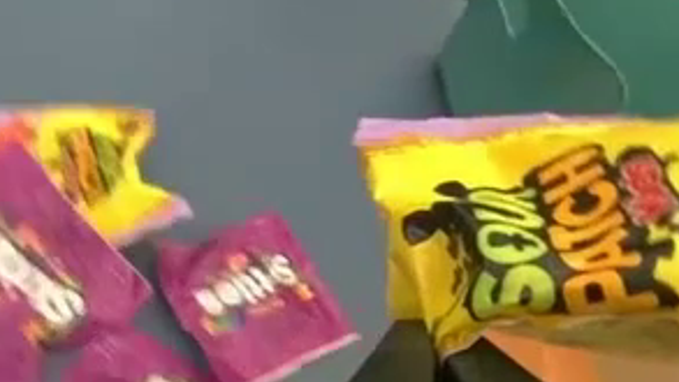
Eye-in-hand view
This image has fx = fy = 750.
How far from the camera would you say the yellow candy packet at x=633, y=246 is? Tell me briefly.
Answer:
I'd estimate 9.5 cm.
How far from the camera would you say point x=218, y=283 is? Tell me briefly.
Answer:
I'd estimate 31.2 cm.
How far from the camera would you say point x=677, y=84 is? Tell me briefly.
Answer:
I'd estimate 60.5 cm.
